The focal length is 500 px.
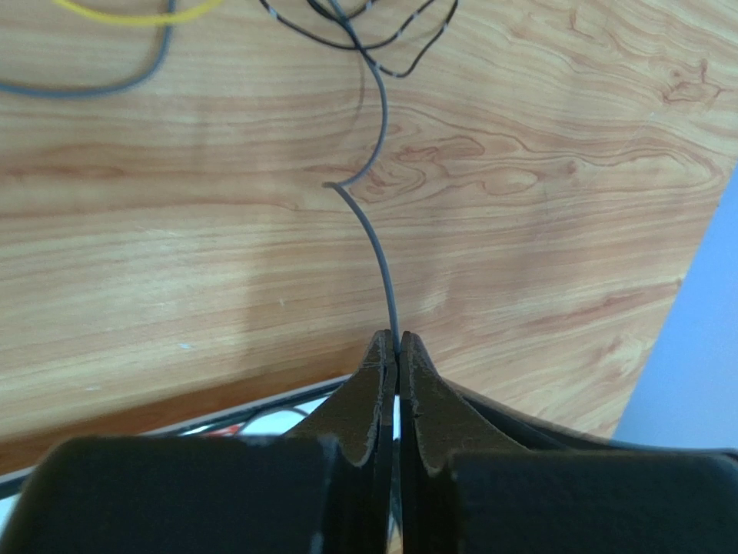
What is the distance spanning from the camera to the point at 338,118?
0.19m

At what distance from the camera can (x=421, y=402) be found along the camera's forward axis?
90 mm

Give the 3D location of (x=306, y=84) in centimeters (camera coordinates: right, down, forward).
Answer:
(-2.2, -6.8, 17.9)

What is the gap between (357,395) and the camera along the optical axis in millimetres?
94

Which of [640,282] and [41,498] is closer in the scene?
[41,498]

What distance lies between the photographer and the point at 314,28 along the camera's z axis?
17.2cm

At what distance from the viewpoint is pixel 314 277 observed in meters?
0.22

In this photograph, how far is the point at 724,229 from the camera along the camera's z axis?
1.602 ft

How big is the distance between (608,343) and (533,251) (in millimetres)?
190

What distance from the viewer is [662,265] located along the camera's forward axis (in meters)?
0.44

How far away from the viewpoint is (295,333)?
0.23 m

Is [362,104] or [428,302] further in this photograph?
[428,302]

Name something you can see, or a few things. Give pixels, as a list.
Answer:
- grey cable (378, 249)

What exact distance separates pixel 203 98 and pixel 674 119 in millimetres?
324

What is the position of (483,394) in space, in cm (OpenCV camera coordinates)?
(8.1, 8.3, 34.8)

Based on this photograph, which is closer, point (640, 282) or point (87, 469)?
point (87, 469)

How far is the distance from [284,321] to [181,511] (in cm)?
19.1

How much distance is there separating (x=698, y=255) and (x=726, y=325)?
0.256ft
